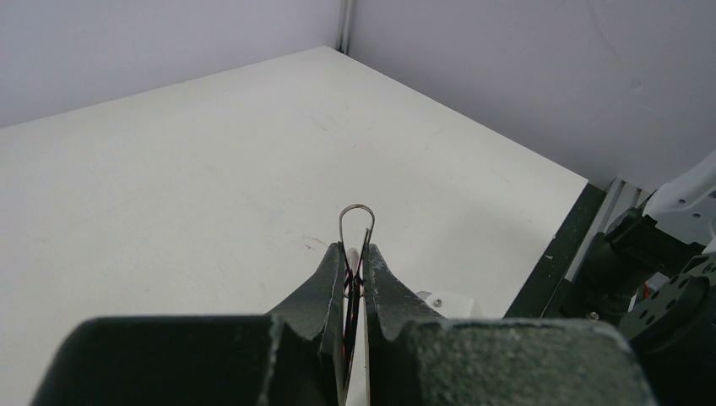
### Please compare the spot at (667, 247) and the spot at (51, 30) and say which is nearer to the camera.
The spot at (667, 247)

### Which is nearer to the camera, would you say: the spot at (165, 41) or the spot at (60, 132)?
The spot at (60, 132)

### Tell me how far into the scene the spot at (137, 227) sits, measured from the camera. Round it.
Roughly 45 cm

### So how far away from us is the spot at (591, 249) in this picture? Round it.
Roughly 52 cm

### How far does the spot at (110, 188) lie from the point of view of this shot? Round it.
Roughly 49 cm

